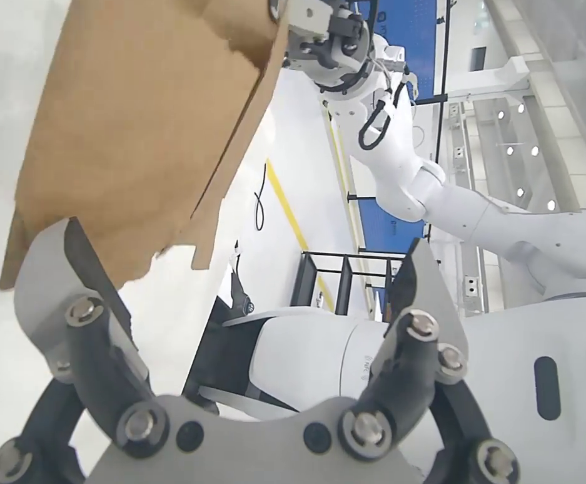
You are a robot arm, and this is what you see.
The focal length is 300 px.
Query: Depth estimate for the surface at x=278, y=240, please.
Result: Looks like 228.1 cm.
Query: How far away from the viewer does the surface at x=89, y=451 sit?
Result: Maybe 27.6 cm.
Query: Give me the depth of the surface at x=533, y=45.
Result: The camera is 473.7 cm from the surface at x=533, y=45.
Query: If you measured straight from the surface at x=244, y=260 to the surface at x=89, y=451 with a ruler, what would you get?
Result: Just about 156.3 cm.
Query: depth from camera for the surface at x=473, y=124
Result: About 548.8 cm.
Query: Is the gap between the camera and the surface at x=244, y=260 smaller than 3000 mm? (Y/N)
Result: Y
